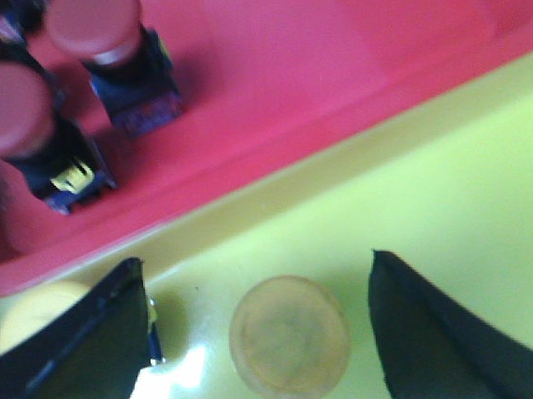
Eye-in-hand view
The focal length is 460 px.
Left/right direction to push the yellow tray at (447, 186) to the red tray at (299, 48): left.
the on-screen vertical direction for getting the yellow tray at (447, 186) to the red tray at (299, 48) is up
